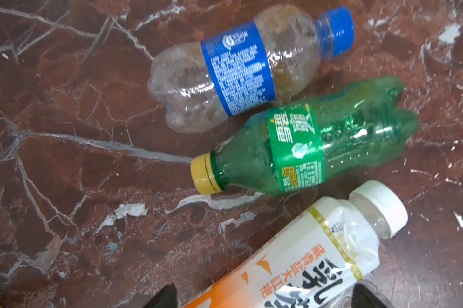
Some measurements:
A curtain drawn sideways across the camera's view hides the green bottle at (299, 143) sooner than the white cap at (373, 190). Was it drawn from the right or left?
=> left
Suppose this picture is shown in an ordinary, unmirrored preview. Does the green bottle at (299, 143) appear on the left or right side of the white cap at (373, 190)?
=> left
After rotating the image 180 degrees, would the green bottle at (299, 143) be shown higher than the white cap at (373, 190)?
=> no
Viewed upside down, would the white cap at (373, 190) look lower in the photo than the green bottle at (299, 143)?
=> no
